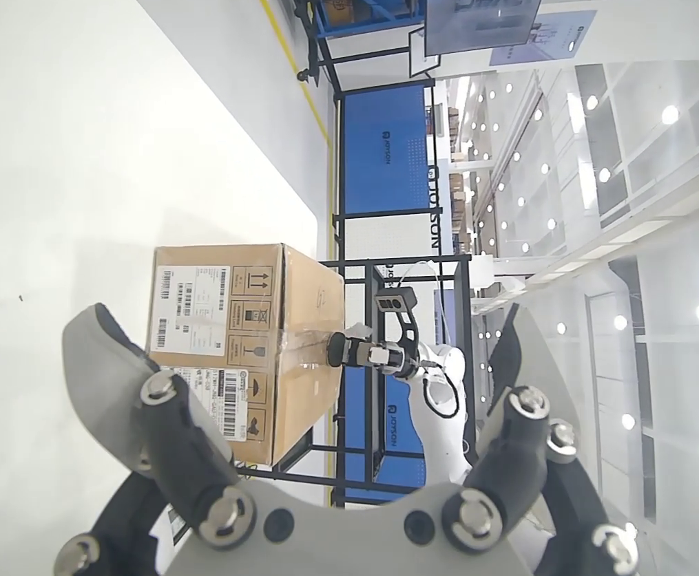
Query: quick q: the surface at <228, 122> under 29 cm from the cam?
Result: no
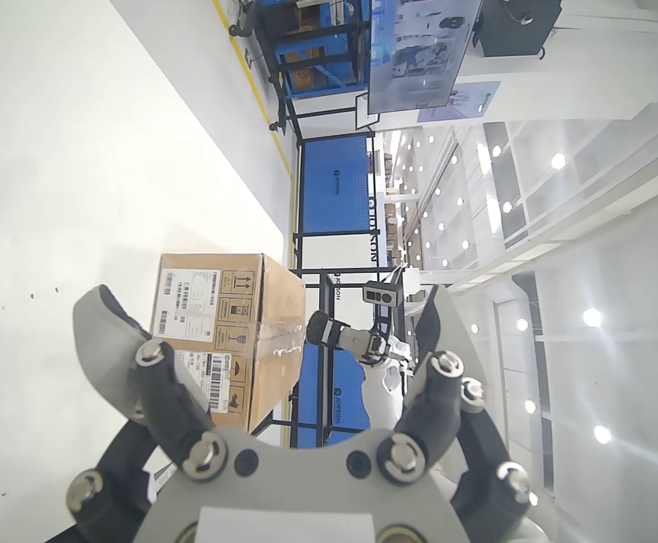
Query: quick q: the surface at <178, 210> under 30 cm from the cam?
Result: no
